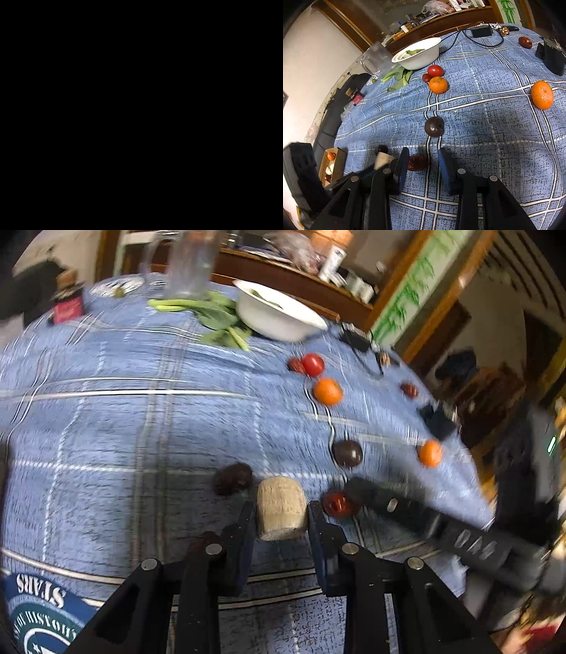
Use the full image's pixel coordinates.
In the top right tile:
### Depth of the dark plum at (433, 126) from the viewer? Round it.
Around 14 cm

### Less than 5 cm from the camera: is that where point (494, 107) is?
No

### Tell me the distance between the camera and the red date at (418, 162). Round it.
Around 12 cm

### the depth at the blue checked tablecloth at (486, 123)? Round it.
Around 11 cm

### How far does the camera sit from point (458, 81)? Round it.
Around 17 cm

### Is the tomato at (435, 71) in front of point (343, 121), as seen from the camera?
Yes

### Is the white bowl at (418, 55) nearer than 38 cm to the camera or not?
Yes

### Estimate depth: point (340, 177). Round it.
Around 22 cm

